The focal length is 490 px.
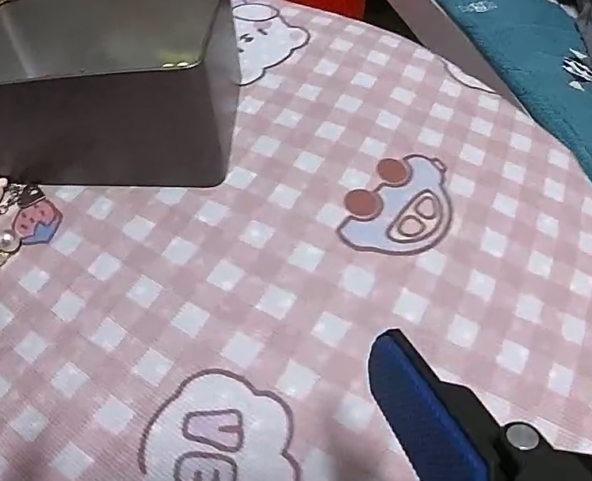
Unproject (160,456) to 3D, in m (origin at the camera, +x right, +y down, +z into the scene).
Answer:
(-0.043, 0.076, 0.154)

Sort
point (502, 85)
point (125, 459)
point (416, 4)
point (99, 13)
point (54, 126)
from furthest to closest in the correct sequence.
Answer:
1. point (416, 4)
2. point (502, 85)
3. point (99, 13)
4. point (54, 126)
5. point (125, 459)

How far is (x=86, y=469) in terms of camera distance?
149mm

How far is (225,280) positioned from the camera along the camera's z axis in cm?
19.7

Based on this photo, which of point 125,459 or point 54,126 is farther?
point 54,126

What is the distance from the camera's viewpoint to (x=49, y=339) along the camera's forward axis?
7.03 inches

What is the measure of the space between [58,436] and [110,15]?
223 millimetres

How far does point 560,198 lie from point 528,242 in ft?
0.13

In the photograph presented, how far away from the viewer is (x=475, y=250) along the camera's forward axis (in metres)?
0.21

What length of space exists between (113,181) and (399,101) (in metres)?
0.16

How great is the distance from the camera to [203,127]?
7.82 inches

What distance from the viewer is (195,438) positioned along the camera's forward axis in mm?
159

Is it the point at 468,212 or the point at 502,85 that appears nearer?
the point at 468,212

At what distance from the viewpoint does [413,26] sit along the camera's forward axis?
109.1 centimetres

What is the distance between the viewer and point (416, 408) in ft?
0.31

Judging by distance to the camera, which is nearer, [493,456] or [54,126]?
[493,456]

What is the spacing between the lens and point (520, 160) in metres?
0.24

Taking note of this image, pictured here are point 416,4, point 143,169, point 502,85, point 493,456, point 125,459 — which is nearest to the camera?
point 493,456

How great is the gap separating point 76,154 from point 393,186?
150 mm

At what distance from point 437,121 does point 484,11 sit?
0.80m

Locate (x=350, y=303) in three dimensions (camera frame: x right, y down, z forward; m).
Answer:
(0.022, 0.025, 0.192)

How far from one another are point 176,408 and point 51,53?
22.9cm

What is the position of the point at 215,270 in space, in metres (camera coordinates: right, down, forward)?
(-0.033, 0.012, 0.200)
